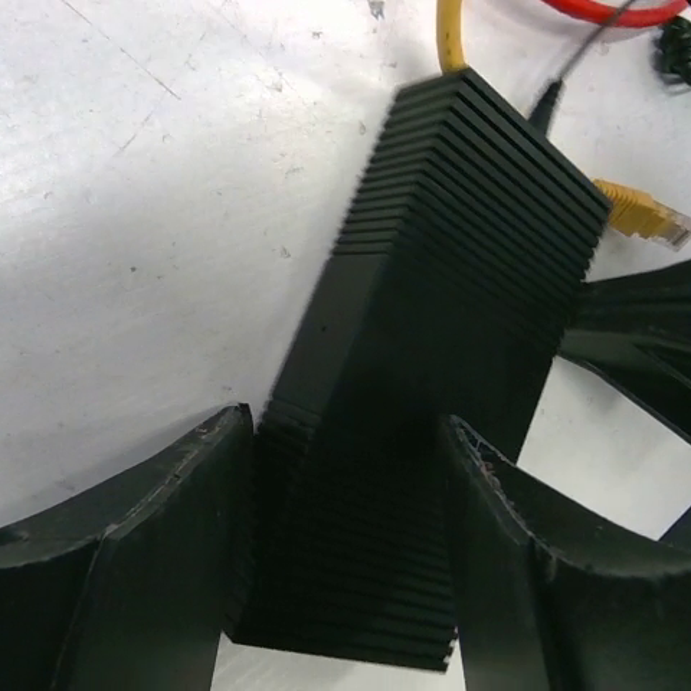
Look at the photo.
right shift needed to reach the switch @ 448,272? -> yes
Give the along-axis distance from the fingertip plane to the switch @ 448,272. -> 2.9 cm
